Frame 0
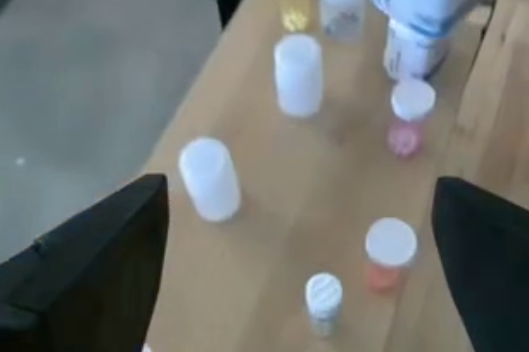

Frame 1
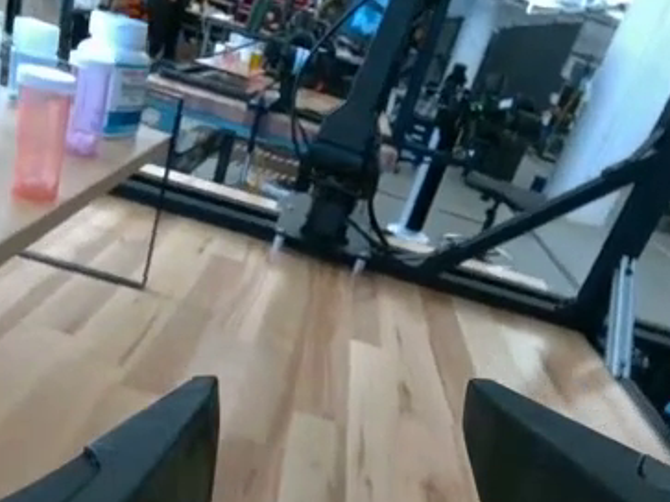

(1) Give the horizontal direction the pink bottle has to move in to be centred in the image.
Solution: Right
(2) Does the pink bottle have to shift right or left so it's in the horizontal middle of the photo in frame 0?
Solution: Left
